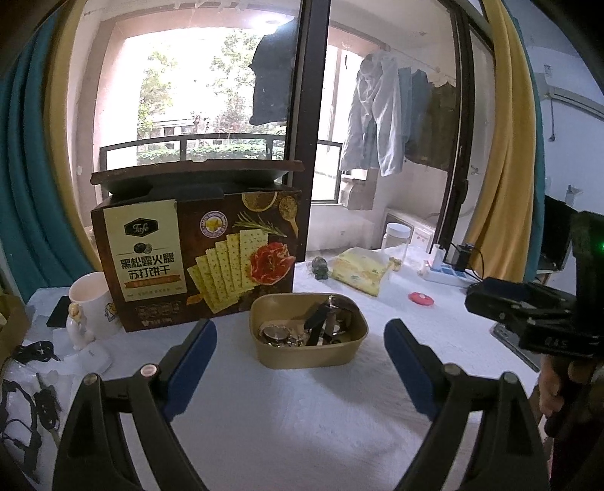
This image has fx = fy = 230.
1. Give me the range from the camera to the spot at pixel 332,410. Use a full sentence.
Looking through the camera, the spot at pixel 332,410 is about 24cm away.
2. distance camera the spot at pixel 466,183
Use a full sentence.
From the lens, the spot at pixel 466,183 is about 83cm away.
3. Depth-wise, which is further back, the spot at pixel 427,283 or the spot at pixel 340,64? Use a full sentence.
Given the spot at pixel 427,283 and the spot at pixel 340,64, the farther one from the lens is the spot at pixel 340,64.
4. Let me know the depth of the spot at pixel 406,198. Use a full sentence.
The spot at pixel 406,198 appears at a camera distance of 210cm.
5. For this image, determine the depth of the spot at pixel 405,74. Use a full sentence.
The spot at pixel 405,74 has a depth from the camera of 102cm.
6. 60cm — is the spot at pixel 340,400 closer than that to the camera?
Yes
7. what is distance between the spot at pixel 340,400 and the spot at pixel 332,410
Use a full sentence.
The straight-line distance between the spot at pixel 340,400 and the spot at pixel 332,410 is 2cm.
